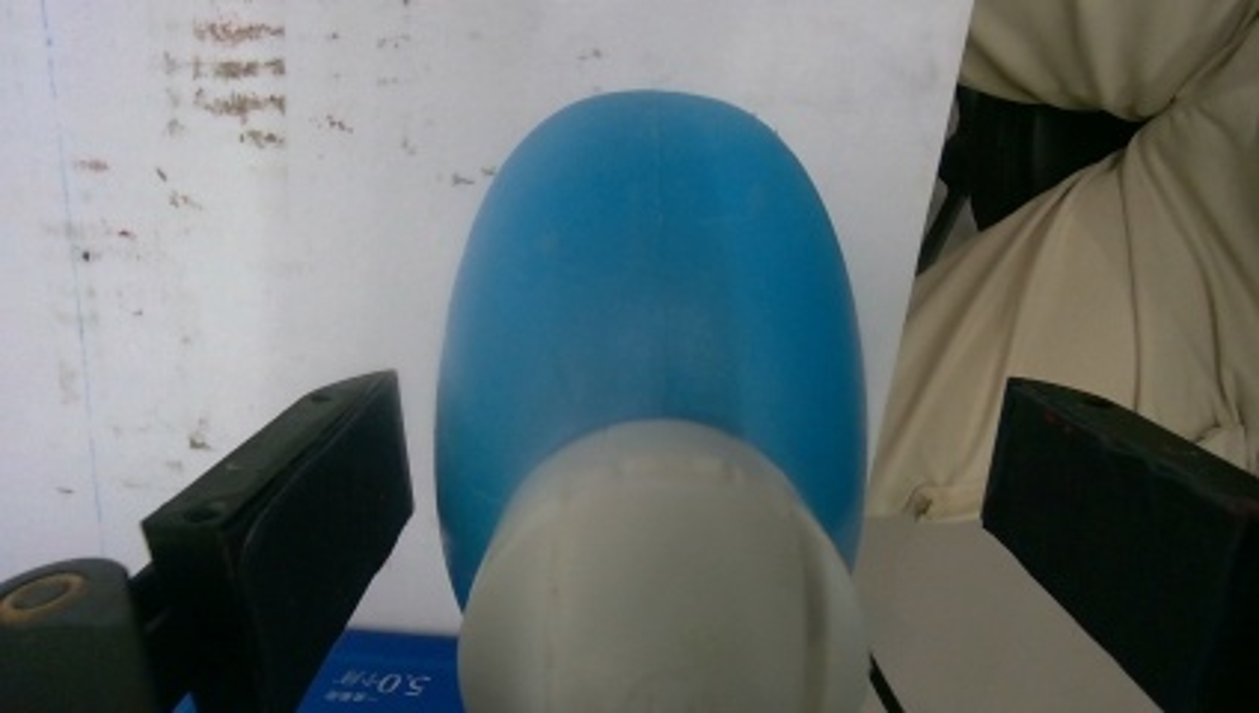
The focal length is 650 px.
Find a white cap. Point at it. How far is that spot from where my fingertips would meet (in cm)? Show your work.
Where the fingertips would meet: at (688, 395), depth ~ 11.2 cm
White cap: at (610, 580), depth ~ 4.0 cm
Ahead = object depth - fingertip depth = 4.0 - 11.2 = -7.2 cm
Right of the fingertips ~ -1.2 cm
Down from the fingertips ~ 0.7 cm
Straight-line distance = sqrt(ahead**2 + right**2 + down**2) = sqrt((-7.2)**2 + (-1.2)**2 + 0.7**2) = 7.3 cm
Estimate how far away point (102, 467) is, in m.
0.246
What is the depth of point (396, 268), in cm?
22.9
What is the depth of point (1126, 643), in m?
0.073
